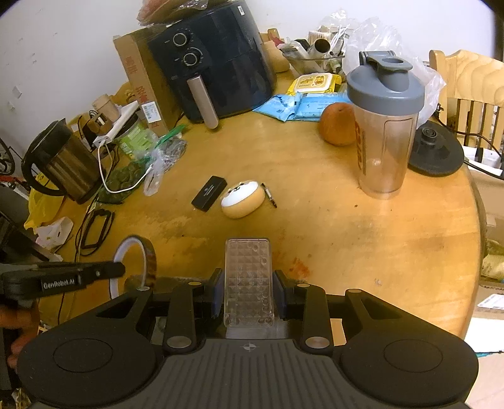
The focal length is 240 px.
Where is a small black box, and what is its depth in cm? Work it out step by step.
Position in the image: (209, 193)
Edge pixels: (197, 209), (221, 177)
Apparent size = sqrt((221 - 197)**2 + (209 - 177)**2) = 40 px
True size ~ 7.3 cm
Distance from the camera = focal length * true size / apparent size = 240 * 7.3 / 40 = 43.8 cm
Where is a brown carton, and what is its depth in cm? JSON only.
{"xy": [139, 78], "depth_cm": 46.4}
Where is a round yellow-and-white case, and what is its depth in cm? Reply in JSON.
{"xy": [243, 202], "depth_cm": 33.9}
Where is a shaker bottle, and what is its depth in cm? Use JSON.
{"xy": [382, 126], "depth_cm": 20.5}
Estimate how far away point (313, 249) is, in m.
0.303
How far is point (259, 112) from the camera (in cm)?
53.3
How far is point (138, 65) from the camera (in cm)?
43.5
